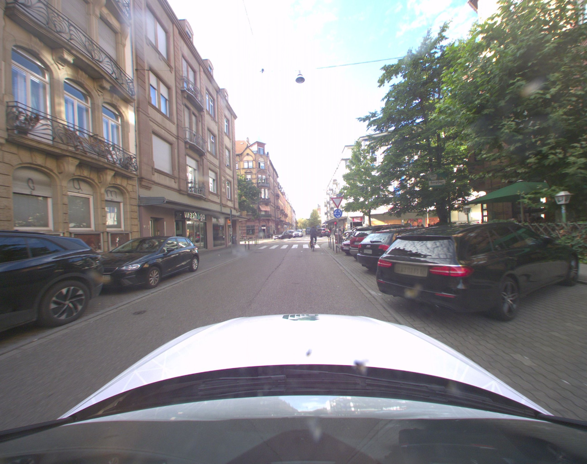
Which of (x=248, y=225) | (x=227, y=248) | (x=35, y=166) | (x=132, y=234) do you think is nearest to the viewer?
(x=35, y=166)

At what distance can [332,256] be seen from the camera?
1240 cm

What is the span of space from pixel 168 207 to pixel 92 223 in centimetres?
409

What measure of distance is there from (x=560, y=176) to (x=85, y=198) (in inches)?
682

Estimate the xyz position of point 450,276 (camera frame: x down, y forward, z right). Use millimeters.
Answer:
(660, 3188, 2225)

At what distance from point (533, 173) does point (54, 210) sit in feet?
55.6

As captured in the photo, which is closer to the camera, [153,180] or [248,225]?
[153,180]

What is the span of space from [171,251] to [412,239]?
272 inches

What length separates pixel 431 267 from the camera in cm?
348

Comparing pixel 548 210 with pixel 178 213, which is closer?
pixel 548 210

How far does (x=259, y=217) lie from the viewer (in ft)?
156

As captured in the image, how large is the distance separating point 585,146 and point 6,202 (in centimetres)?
1714

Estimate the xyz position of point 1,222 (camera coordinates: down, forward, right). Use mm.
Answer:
(-229, 5921, -7972)

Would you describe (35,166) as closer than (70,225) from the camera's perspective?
Yes

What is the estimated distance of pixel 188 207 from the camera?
43.8ft

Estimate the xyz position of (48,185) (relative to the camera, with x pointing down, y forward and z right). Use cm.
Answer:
(-149, 727, -826)

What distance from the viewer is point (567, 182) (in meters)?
6.85

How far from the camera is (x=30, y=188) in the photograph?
6.79m

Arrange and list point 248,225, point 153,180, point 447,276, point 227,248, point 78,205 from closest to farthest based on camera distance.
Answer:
point 447,276, point 78,205, point 153,180, point 227,248, point 248,225

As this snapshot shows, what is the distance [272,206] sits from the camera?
2174 inches

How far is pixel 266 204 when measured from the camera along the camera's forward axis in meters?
50.0

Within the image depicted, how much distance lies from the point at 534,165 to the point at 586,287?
15.8 ft

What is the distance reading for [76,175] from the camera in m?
7.91
